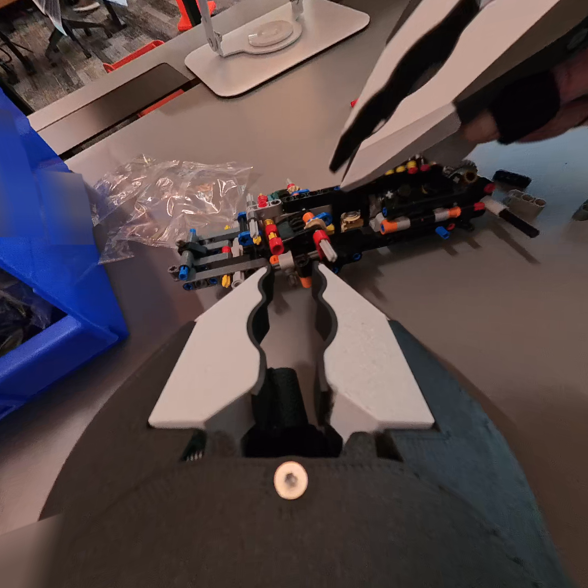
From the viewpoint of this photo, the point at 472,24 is 4.4 inches away.
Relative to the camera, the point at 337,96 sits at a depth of 11.3 inches.
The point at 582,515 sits 4.6 inches from the camera.
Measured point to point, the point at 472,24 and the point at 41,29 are 211.0 inches apart.
